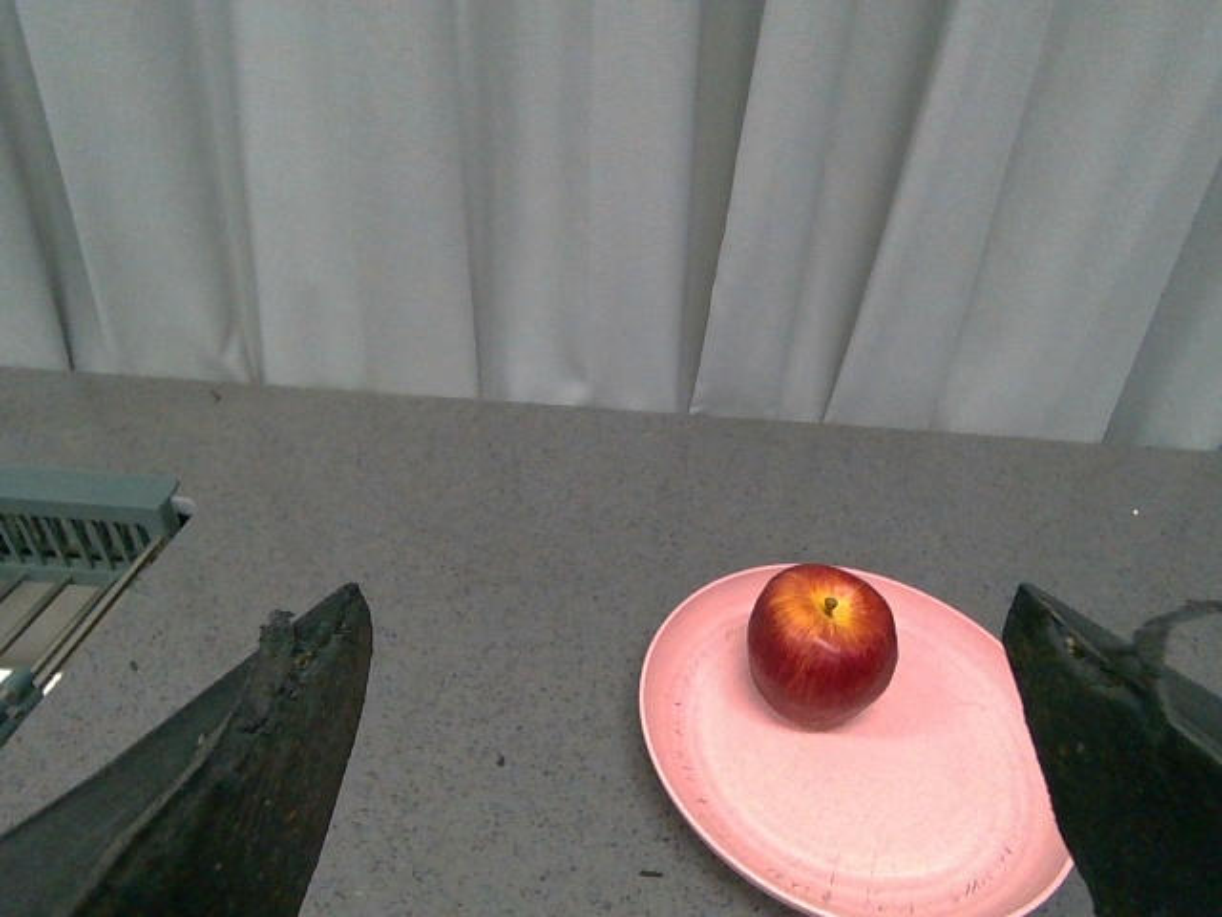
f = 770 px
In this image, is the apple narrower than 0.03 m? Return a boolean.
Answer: false
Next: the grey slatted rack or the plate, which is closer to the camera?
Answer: the plate
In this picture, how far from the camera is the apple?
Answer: 0.385 m
